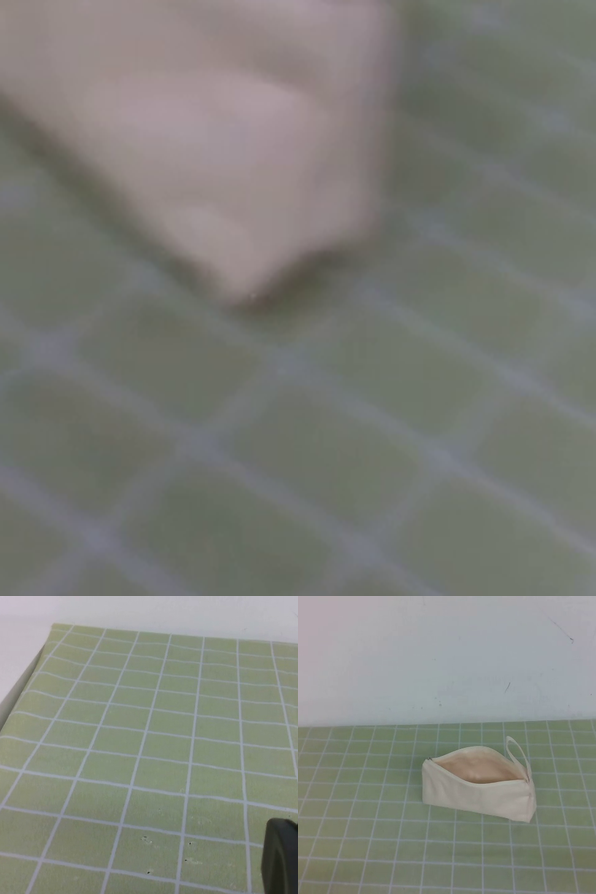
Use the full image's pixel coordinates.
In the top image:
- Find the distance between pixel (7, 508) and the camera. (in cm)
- 38.1 centimeters
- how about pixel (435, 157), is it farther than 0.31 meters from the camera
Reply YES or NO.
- YES
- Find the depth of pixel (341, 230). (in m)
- 0.448 meters
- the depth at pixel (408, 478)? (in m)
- 0.418 meters
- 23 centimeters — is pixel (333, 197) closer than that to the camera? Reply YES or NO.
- NO
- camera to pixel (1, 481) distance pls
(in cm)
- 38.6 centimeters
